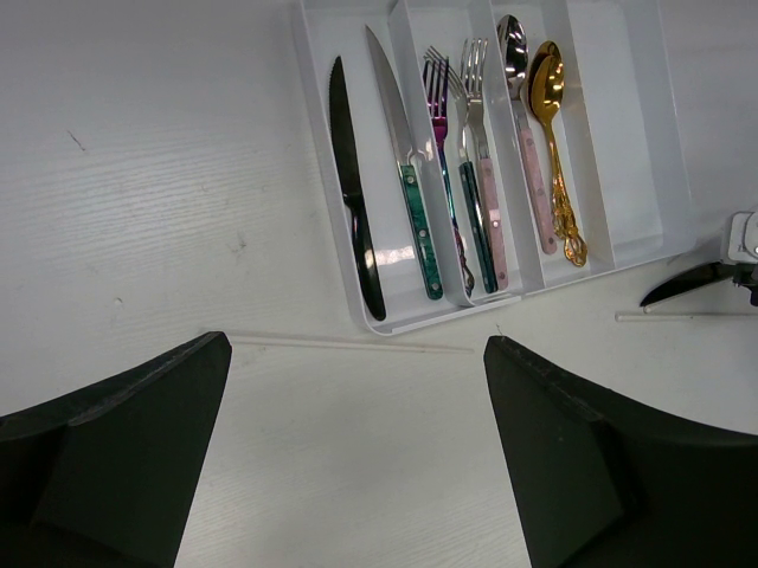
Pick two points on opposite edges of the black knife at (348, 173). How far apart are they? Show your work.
Real span ≈ 20.1 cm
Opposite edges: (331, 73), (375, 319)
Apparent span = √((375 − 331)² + (319 − 73)²) = 250 px
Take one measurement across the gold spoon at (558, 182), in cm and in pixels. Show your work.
Real span ≈ 19.1 cm
Opposite edges: (541, 47), (569, 259)
Apparent span = √((569 − 541)² + (259 − 47)²) = 214 px
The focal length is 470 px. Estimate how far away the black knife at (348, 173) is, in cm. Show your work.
Distance from the camera = focal length × real span ÷ apparent span = 470 × 20.1 ÷ 250 = 37.8 cm
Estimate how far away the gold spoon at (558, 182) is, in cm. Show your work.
Distance from the camera = focal length × real span ÷ apparent span = 470 × 19.1 ÷ 214 = 41.9 cm
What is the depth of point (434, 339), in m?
0.403
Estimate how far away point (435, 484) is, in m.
0.404
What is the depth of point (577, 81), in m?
0.414
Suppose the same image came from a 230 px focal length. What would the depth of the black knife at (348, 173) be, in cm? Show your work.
Distance from the camera = focal length × real span ÷ apparent span = 230 × 20.1 ÷ 250 = 18.5 cm
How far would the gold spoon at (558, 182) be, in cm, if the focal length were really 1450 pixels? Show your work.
Distance from the camera = focal length × real span ÷ apparent span = 1450 × 19.1 ÷ 214 = 129.4 cm
